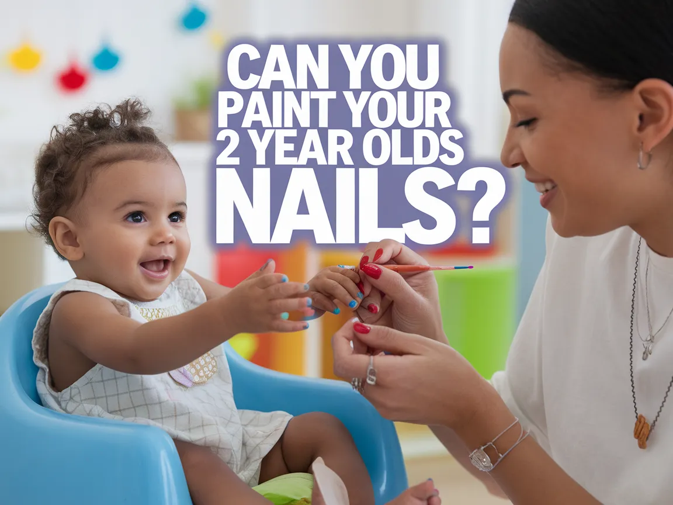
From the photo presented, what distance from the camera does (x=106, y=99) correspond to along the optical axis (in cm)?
279

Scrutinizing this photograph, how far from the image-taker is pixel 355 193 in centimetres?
290

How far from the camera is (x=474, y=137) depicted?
3.05 metres

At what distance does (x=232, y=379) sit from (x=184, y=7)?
199 centimetres

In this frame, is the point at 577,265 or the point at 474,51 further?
the point at 474,51

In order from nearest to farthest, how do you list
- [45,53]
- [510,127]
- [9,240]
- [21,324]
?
[510,127] < [21,324] < [9,240] < [45,53]

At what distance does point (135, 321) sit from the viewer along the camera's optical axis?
38.7 inches

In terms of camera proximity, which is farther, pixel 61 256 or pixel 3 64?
pixel 3 64

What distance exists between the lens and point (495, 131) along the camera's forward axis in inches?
120

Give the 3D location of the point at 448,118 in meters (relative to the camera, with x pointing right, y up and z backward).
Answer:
(0.44, 0.52, -2.93)

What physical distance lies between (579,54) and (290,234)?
2030mm

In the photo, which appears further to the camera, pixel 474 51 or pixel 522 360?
pixel 474 51

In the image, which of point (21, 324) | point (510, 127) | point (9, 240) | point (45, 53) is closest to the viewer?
point (510, 127)

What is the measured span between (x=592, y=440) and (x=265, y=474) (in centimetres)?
48

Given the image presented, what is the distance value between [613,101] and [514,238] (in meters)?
1.94

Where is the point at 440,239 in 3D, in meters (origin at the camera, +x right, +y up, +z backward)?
(0.39, 0.05, -2.85)

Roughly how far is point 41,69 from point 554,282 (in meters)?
2.17

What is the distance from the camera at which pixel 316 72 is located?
2.88 meters

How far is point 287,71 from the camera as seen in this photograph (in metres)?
2.83

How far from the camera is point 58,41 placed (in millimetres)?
2699

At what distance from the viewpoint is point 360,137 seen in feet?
9.52

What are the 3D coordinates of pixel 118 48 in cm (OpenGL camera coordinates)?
(-81, 76, -281)

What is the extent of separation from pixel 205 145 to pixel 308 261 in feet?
1.76
